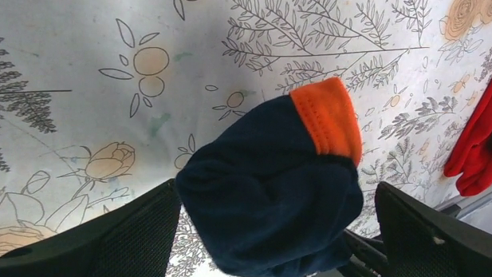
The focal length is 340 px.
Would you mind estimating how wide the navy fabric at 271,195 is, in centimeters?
5.7
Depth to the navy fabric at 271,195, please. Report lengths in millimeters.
115
